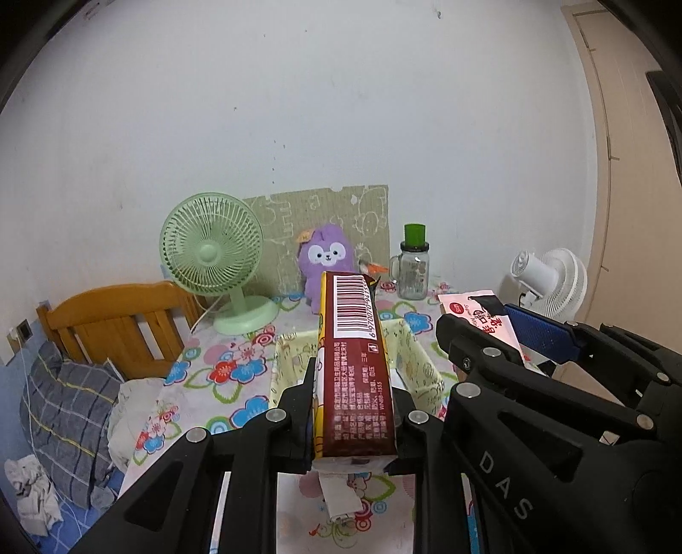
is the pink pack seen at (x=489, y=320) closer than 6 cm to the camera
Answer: No
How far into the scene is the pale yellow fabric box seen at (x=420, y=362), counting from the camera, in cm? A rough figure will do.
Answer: 32 cm
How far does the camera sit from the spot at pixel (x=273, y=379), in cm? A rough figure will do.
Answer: 29 cm
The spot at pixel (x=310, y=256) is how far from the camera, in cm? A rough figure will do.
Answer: 63 cm
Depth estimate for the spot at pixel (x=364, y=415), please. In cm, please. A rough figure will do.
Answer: 7 cm
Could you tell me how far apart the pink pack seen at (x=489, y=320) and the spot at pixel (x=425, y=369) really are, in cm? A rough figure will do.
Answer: 20 cm
